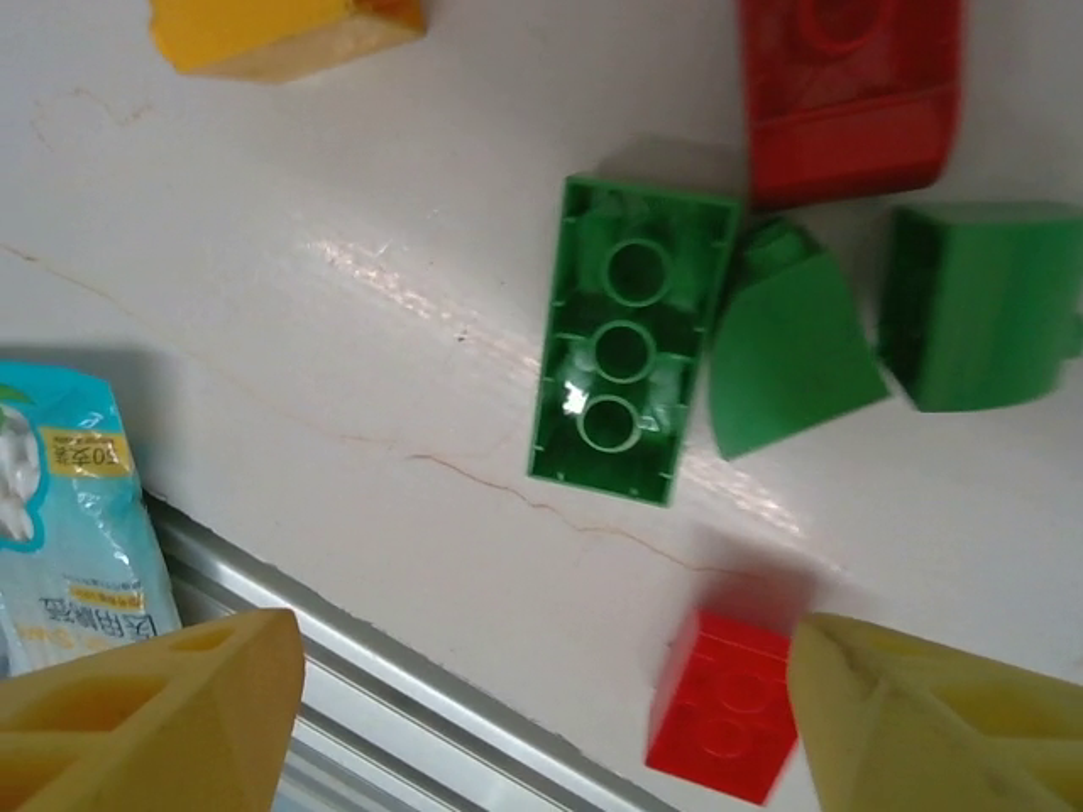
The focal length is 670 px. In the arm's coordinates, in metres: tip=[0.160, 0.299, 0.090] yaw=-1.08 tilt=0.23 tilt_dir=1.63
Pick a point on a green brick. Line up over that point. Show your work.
Green brick: pixel (623, 364)
Spot straight below the gripper: (599, 472)
Error right in the image ≈ 0.005 m
Error up in the image ≈ 0.024 m
Image right, in the arm's axes = (cos(yaw), sin(yaw)) = (cos(-1.08), sin(-1.08)) = (0.471, -0.882)
Image up, in the arm's axes = (-sin(yaw), cos(yaw)) = (0.882, 0.471)
Move = error right · image right + error up · image up = 0.005 · (0.471, -0.882) + 0.024 · (0.882, 0.471) = (0.024, 0.007) m
New position = tip + move = (0.160, 0.299) + (0.024, 0.007) = (0.184, 0.306) m
Distance to move = √(0.024² + 0.007²) = 0.025 m
Already lined up (within 0.02 m)? 0.025 ≥ 0.02, so no
